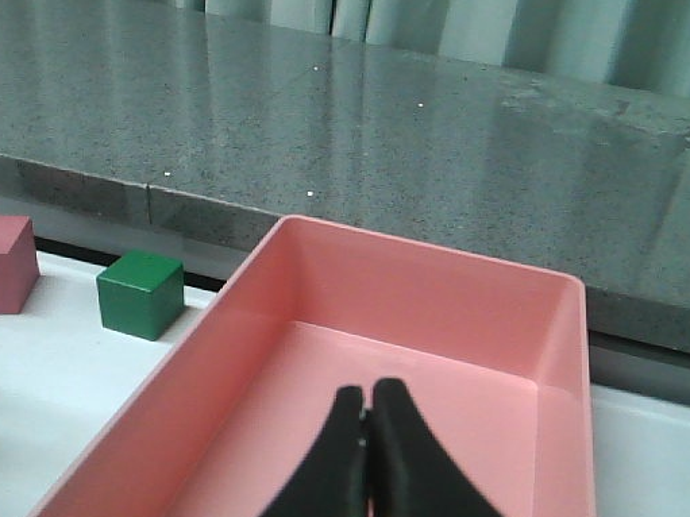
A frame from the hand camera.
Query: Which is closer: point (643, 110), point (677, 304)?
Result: point (677, 304)
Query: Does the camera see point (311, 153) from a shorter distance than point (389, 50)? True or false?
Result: true
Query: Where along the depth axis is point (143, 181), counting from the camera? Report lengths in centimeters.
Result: 56.9 centimetres
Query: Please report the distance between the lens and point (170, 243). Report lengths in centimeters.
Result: 59.0 centimetres
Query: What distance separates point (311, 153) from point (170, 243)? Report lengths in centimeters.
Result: 16.2 centimetres
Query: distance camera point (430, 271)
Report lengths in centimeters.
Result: 50.7 centimetres
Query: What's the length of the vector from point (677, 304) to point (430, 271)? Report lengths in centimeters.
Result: 18.2 centimetres
